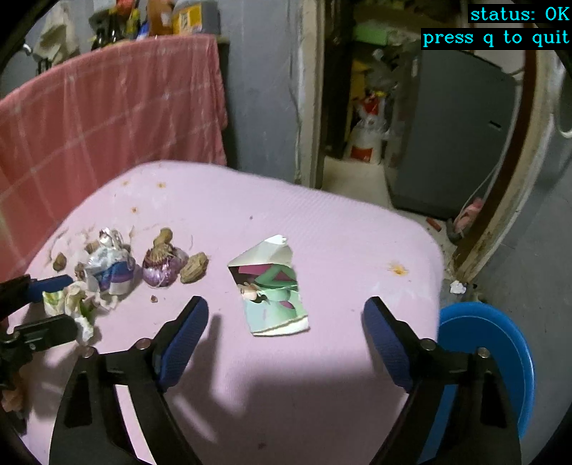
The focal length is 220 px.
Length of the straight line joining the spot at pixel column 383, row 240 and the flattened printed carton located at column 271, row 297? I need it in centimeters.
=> ~10.5 centimetres
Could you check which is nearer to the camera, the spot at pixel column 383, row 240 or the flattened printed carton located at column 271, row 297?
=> the flattened printed carton located at column 271, row 297
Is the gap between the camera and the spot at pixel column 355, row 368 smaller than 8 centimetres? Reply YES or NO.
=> NO
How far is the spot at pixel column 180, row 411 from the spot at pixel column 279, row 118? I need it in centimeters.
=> ~65.0 centimetres
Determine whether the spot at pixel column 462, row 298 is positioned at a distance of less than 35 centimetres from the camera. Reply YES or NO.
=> NO
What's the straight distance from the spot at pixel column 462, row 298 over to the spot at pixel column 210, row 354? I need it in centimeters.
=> ~90.2 centimetres
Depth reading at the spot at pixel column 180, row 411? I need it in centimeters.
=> ~8.0 centimetres
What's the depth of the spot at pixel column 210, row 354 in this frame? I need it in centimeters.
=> ~10.8 centimetres
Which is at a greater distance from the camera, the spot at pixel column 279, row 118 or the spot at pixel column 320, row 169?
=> the spot at pixel column 320, row 169
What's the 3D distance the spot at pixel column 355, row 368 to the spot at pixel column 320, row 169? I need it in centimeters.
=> ~72.7 centimetres
